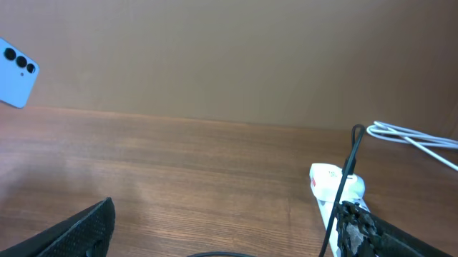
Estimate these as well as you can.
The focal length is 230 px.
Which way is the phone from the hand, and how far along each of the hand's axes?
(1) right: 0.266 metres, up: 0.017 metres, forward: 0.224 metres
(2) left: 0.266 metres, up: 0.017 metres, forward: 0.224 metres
2

